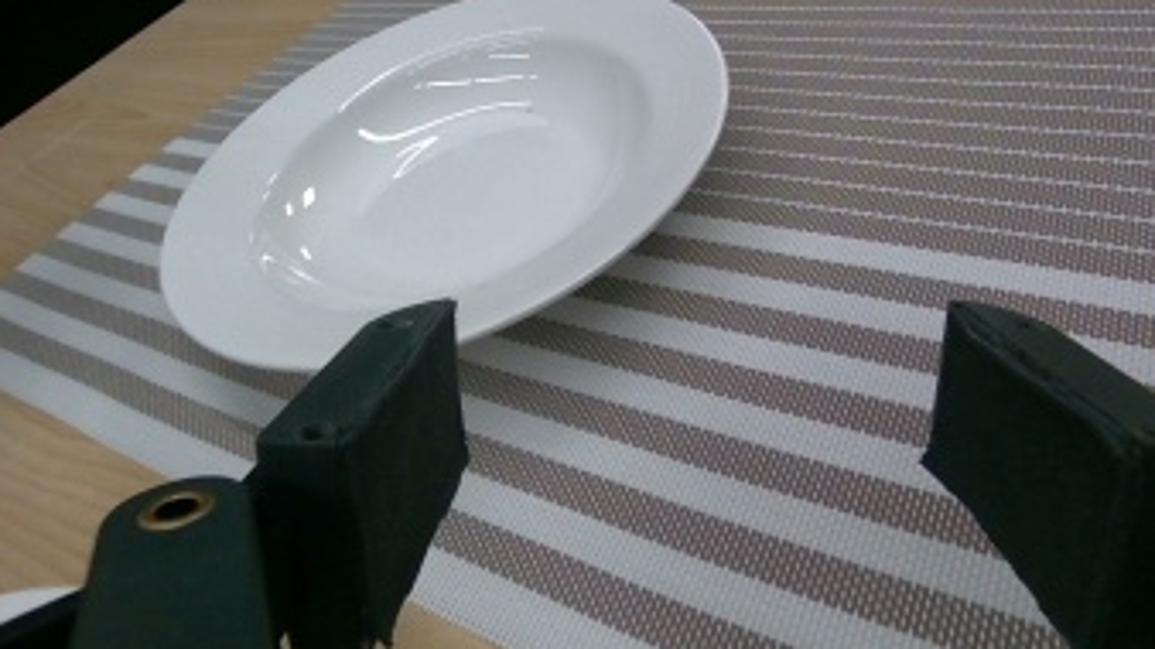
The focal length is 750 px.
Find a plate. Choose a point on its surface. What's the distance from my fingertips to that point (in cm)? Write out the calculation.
Where the fingertips would meet: pixel (696, 346), depth: about 11.2 cm
Plate: pixel (459, 165), depth: about 30.7 cm
Ahead = object depth - fingertip depth = 30.7 - 11.2 = 19.5 cm
Right of the fingertips: about -8.2 cm
Down from the fingertips: about -6.3 cm
Distance = sqrt(ahead^2 + right^2 + down^2) = sqrt(19.5^2 + (-8.2)^2 + (-6.3)^2) = 22.1 cm
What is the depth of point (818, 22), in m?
0.328
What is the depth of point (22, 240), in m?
0.370
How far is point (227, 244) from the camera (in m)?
0.265
